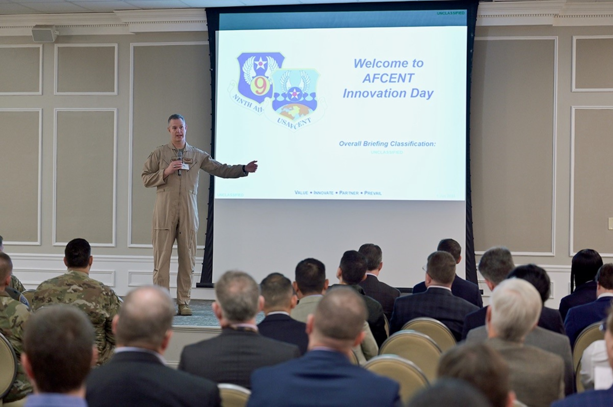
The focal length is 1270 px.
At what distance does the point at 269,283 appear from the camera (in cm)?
551

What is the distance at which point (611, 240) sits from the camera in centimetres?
1298

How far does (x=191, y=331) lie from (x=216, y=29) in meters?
4.71

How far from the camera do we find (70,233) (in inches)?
580

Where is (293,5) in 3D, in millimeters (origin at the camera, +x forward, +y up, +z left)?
(13508, 2098, 138)

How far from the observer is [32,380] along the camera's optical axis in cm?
301

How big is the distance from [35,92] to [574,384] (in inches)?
428

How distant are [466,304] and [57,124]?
8871 millimetres

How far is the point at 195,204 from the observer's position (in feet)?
37.8

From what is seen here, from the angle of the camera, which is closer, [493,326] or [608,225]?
[493,326]

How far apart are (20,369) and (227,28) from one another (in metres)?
7.93

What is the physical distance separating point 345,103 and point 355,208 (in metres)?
1.12

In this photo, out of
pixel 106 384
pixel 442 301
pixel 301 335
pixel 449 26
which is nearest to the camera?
pixel 106 384

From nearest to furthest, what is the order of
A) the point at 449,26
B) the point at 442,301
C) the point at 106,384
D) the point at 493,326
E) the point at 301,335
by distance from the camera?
the point at 106,384
the point at 493,326
the point at 301,335
the point at 442,301
the point at 449,26

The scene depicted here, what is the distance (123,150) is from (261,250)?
2.09m

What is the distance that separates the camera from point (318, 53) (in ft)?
44.0

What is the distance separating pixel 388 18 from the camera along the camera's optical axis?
1322 centimetres

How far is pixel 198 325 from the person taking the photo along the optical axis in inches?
407

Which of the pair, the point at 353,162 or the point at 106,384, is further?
the point at 353,162

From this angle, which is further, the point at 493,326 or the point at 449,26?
the point at 449,26

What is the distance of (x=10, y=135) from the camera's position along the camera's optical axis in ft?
49.3

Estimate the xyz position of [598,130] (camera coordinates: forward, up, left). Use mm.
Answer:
(13016, 744, -2986)

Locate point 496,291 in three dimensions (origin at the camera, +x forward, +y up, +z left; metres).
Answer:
(4.37, -0.30, -0.65)
